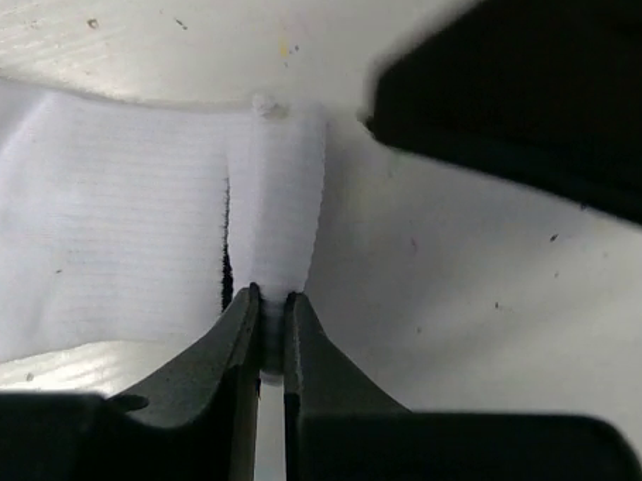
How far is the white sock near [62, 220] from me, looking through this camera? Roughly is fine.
6 inches
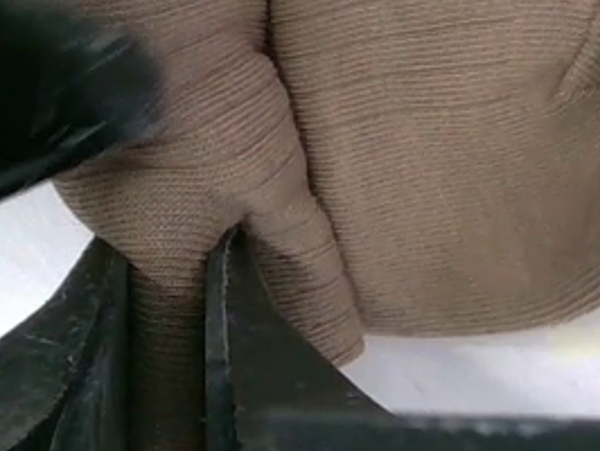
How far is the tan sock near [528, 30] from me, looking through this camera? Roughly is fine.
5 inches
